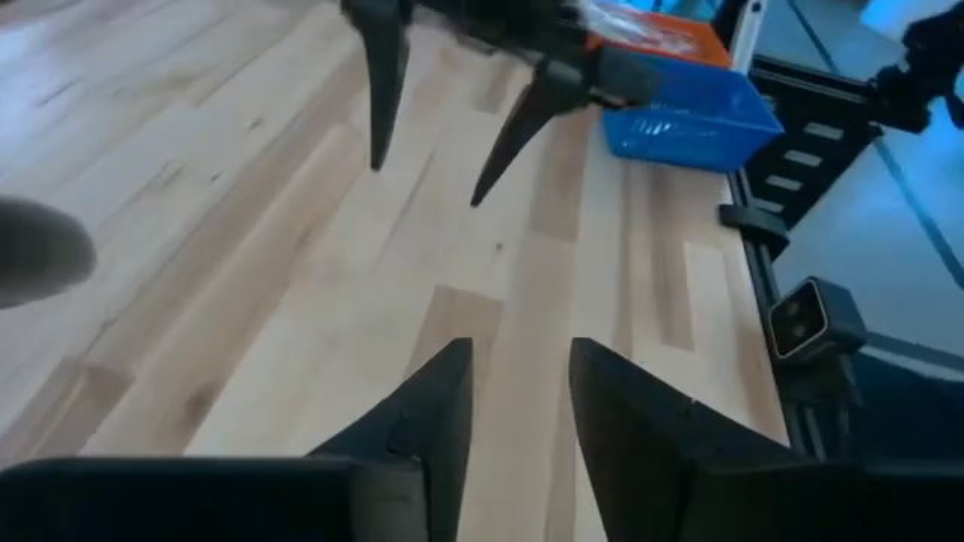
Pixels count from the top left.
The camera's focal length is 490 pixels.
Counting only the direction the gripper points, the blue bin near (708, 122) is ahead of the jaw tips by 35.7 cm.
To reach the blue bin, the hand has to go right.
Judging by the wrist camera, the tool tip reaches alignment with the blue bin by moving up.
